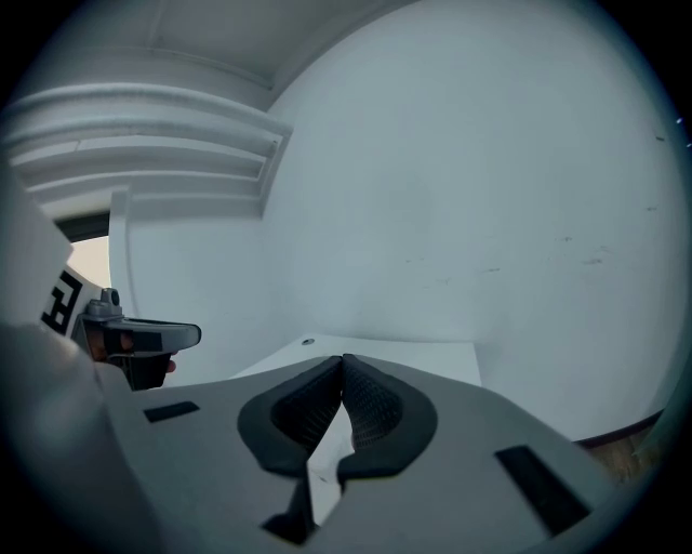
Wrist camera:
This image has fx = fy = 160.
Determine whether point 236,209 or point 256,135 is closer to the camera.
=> Point 256,135.
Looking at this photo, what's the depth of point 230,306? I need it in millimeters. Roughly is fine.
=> 930 millimeters.
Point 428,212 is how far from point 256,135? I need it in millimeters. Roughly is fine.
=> 1147 millimeters.
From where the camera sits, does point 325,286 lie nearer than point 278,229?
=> Yes.
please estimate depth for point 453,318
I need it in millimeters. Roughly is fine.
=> 501 millimeters.
